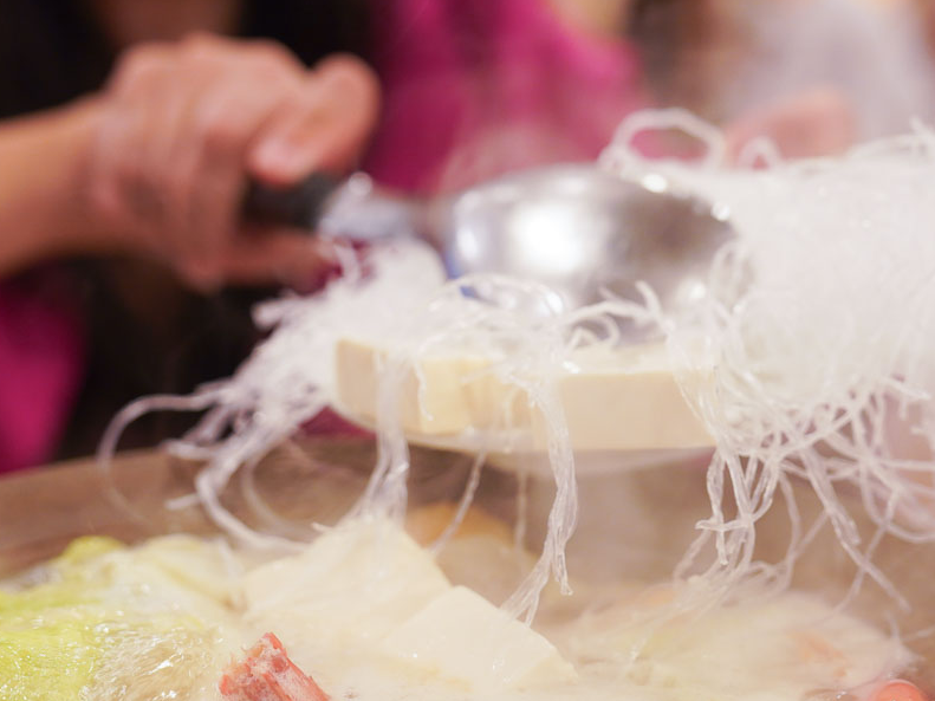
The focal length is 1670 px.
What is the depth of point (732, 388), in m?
0.391
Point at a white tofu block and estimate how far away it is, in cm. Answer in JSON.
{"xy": [502, 406], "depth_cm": 39.0}
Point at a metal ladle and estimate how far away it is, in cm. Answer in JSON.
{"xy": [531, 228], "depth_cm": 47.1}
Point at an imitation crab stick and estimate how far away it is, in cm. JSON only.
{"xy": [272, 680], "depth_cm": 35.0}
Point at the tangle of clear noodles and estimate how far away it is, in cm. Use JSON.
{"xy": [758, 361], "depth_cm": 40.6}
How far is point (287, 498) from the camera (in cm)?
46.6
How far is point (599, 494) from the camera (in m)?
0.454
